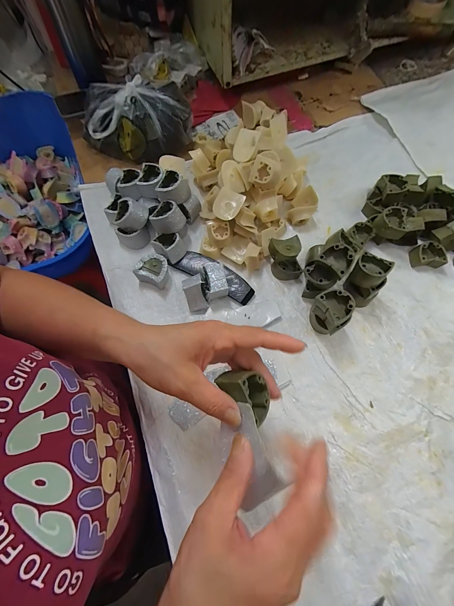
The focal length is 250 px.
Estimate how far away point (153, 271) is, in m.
0.403
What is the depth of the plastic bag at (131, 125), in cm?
49.7
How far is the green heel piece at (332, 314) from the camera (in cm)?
36.4
